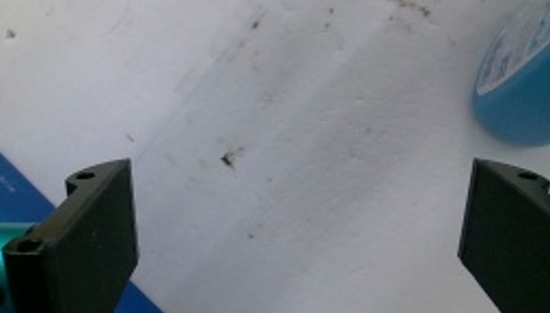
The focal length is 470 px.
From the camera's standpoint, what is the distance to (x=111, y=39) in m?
0.272

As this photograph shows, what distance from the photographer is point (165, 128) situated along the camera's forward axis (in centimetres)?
26.1

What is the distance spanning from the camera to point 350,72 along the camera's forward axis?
25.3 cm

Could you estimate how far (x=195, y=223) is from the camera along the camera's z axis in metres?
0.253

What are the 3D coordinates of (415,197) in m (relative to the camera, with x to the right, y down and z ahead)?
(0.071, 0.021, 0.242)

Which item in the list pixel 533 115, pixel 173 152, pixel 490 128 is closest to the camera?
pixel 533 115

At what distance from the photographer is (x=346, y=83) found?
0.253 meters

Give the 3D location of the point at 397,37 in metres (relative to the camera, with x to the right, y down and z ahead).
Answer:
(0.065, -0.062, 0.253)

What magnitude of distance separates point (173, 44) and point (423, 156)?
5.91 inches

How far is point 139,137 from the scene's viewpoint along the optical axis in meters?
0.262

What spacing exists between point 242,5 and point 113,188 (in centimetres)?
19.4

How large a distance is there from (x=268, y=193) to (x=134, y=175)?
7.6cm

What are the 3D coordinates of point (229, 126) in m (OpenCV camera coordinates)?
(-0.025, -0.016, 0.257)

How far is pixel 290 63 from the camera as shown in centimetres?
25.8

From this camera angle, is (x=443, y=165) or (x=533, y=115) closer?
(x=533, y=115)

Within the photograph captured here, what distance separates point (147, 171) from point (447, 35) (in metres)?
0.176

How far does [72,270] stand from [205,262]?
18.0 centimetres

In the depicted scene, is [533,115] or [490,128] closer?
[533,115]

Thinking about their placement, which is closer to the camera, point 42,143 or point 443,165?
point 443,165

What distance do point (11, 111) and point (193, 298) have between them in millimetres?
155

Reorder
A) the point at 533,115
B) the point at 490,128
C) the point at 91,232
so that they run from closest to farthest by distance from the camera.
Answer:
the point at 91,232 → the point at 533,115 → the point at 490,128

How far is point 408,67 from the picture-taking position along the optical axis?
250mm

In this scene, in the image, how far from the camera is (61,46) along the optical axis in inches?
10.82
